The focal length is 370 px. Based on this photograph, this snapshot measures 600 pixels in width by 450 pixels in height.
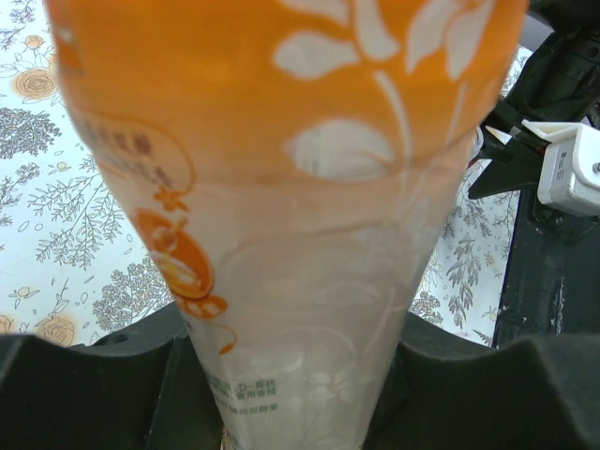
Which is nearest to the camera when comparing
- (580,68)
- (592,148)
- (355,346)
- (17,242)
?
(355,346)

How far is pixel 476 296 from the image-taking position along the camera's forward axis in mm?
379

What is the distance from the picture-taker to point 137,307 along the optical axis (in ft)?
0.979

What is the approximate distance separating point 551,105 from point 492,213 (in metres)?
0.186

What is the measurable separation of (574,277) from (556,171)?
10.45 inches

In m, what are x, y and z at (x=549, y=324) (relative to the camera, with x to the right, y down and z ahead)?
(0.276, 0.103, 0.390)

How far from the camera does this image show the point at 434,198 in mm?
55

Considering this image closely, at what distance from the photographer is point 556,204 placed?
0.234m

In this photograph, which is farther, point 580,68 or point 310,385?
point 580,68

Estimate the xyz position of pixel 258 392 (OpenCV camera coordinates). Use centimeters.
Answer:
(-0.7, 3.2, 7.1)

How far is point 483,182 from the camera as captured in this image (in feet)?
1.219

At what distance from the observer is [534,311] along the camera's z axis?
1.286 ft

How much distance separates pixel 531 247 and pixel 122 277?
1.443 ft

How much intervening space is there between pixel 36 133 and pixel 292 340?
0.382 m

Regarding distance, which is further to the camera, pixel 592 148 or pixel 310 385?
pixel 592 148

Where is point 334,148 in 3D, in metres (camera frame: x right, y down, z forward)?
(0.005, -0.010, 0.046)

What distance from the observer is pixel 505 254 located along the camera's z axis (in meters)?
0.411

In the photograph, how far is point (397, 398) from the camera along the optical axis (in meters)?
0.069

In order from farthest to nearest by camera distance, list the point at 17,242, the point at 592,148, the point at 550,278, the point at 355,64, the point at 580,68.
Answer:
the point at 550,278 → the point at 17,242 → the point at 580,68 → the point at 592,148 → the point at 355,64

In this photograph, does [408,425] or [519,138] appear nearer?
[408,425]

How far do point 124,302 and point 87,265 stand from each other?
0.044 m

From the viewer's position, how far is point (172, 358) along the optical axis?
0.068 metres

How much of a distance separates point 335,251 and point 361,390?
0.034 metres
